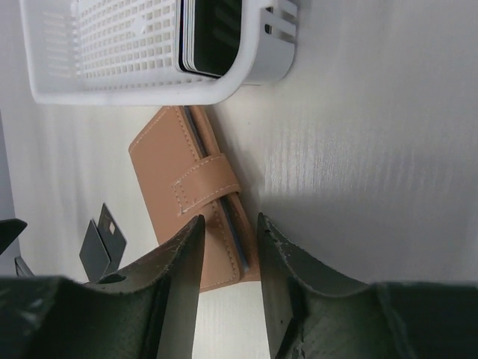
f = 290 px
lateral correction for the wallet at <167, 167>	left
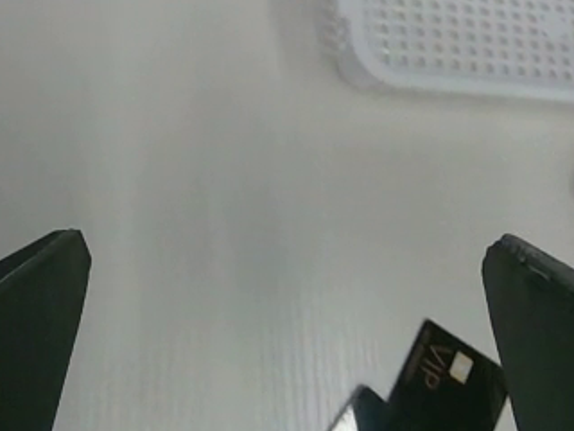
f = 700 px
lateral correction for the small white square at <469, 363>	right
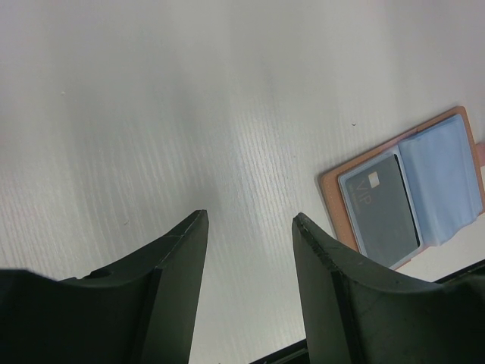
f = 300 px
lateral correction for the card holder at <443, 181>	right
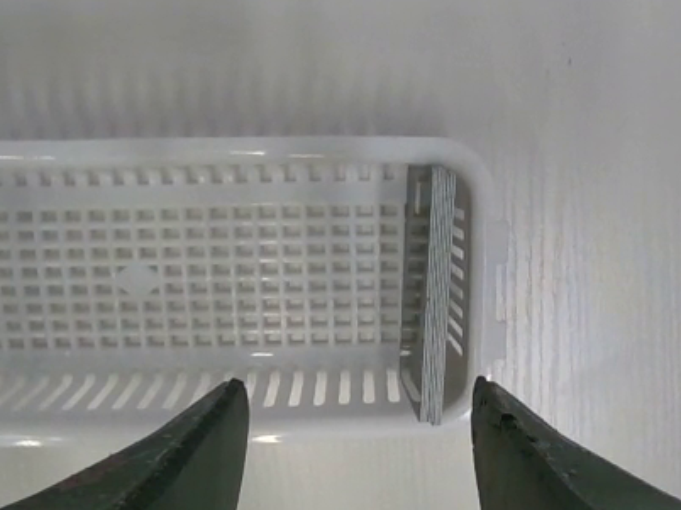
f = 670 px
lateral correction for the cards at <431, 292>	right
